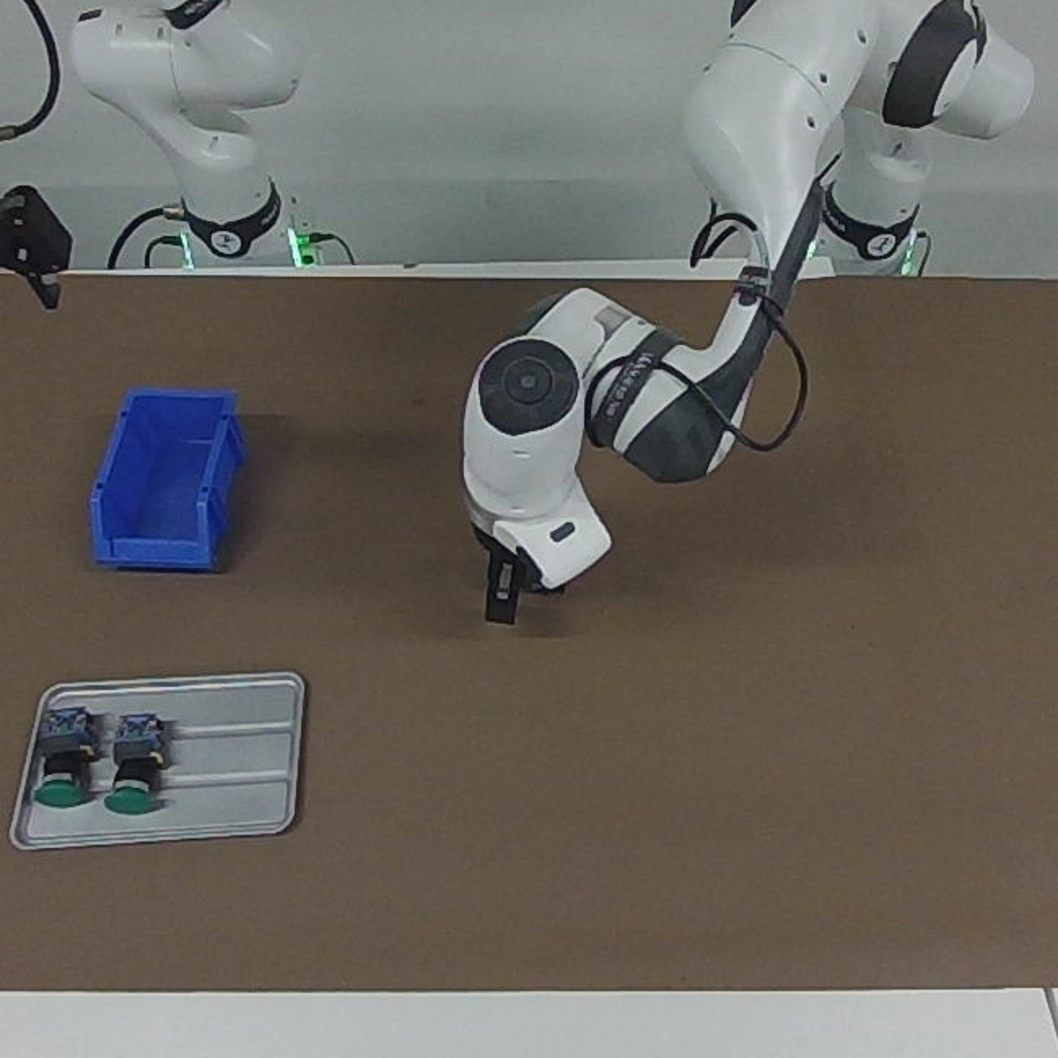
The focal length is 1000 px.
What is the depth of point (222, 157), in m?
1.198
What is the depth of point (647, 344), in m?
0.734
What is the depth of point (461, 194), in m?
1.916
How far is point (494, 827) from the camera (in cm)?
85.4
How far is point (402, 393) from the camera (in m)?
1.135
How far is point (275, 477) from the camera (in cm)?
105.9
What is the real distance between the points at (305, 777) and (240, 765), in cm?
5.8
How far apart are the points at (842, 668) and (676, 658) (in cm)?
15.7
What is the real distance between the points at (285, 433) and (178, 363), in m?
0.169
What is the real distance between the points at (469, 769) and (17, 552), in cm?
51.0
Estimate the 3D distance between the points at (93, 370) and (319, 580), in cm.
39.9
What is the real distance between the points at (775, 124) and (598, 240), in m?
1.300
